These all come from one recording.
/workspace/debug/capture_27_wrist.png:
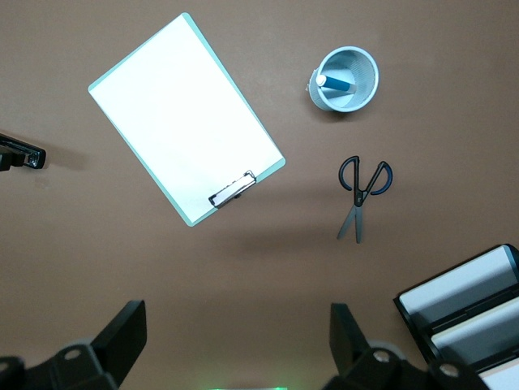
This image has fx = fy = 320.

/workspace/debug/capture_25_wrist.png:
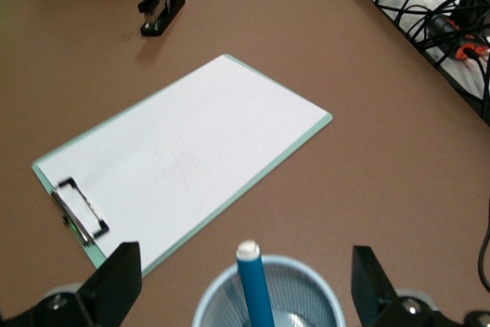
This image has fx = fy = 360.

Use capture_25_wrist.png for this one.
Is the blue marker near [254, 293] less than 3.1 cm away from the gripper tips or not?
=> no
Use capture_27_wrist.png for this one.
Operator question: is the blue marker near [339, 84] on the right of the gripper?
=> yes
